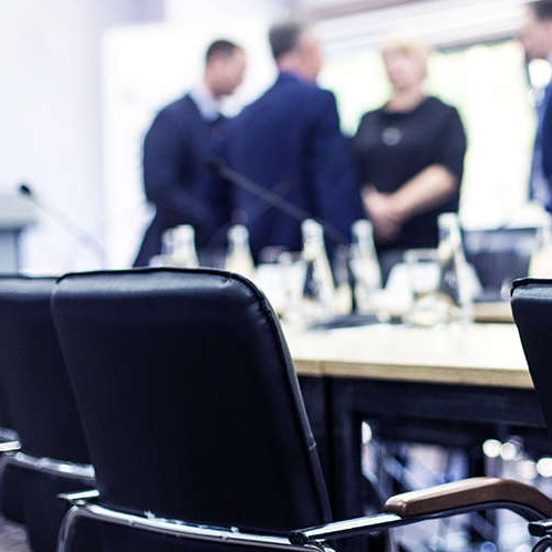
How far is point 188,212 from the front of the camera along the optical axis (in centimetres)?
589

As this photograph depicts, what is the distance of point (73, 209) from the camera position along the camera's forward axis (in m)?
7.70

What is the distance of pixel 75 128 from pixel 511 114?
106 inches

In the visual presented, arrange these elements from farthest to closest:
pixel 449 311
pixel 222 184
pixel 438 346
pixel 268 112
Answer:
pixel 222 184
pixel 268 112
pixel 449 311
pixel 438 346

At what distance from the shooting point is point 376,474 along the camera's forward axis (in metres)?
3.93

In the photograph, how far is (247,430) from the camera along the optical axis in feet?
4.81

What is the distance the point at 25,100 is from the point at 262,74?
1454mm

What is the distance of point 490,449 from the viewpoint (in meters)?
4.30

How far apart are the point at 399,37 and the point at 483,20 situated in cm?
160

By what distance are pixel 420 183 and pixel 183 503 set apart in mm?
3893

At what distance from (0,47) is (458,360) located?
5.99m

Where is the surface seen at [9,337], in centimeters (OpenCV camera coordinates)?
(-45, 11, 208)

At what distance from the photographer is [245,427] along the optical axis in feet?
4.81

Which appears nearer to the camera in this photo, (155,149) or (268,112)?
(268,112)

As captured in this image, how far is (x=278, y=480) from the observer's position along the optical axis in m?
1.46

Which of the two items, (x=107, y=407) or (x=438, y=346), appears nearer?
(x=107, y=407)

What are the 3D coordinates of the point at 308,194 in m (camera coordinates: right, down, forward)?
(0.13, -0.34, 5.08)

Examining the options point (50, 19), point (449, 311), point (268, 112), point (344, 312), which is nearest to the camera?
point (449, 311)

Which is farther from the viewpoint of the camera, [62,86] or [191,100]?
[62,86]

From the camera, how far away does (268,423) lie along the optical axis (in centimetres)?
145

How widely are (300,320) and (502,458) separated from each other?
67.6 inches

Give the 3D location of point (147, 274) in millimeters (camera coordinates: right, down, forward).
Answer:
(-158, -1, 1510)

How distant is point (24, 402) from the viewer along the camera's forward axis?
6.92ft
